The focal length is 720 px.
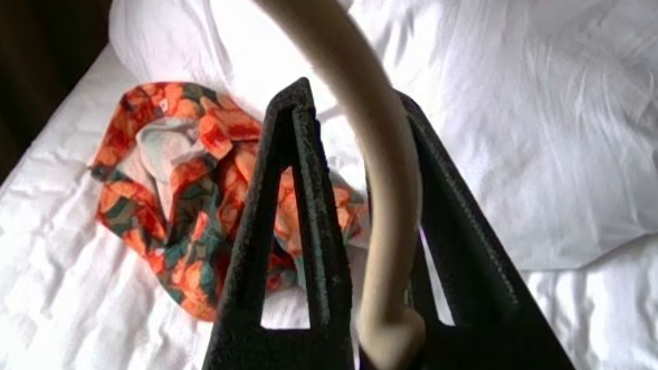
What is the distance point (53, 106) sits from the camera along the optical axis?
1903 mm

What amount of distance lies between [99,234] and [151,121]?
17.8 centimetres

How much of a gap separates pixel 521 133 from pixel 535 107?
3.1cm

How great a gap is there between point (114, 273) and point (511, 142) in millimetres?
514

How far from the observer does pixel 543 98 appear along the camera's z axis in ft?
2.516

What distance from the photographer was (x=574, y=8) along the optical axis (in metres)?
0.775

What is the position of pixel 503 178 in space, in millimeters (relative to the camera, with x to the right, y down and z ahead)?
(187, -9, 791)

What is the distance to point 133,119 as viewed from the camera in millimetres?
1043

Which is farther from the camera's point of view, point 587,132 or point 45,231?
point 45,231

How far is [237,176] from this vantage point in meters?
0.858

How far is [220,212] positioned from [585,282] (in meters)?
0.418

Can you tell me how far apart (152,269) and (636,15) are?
2.071 ft

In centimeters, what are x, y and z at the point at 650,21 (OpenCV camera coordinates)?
(34.4, -17.6, 77.6)

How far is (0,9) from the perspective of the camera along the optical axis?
1720mm

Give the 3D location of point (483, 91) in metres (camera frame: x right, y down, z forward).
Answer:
(0.164, -0.102, 0.773)

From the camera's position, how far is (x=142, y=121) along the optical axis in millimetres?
1036

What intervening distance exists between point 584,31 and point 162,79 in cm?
59.8

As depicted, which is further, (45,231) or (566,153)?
(45,231)

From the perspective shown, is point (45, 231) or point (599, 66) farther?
point (45, 231)

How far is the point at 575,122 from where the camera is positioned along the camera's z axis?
766 mm

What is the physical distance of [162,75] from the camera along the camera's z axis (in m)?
1.057
